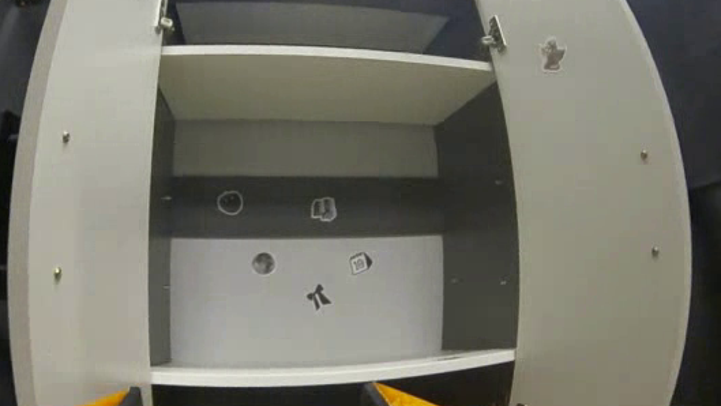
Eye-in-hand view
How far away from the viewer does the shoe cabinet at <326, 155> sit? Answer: 71.9 cm
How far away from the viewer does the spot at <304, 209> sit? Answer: 70.0 cm
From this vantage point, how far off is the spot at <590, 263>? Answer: 38.9 cm
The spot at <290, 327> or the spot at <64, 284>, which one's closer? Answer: the spot at <64, 284>
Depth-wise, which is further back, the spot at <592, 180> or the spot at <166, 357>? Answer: the spot at <166, 357>
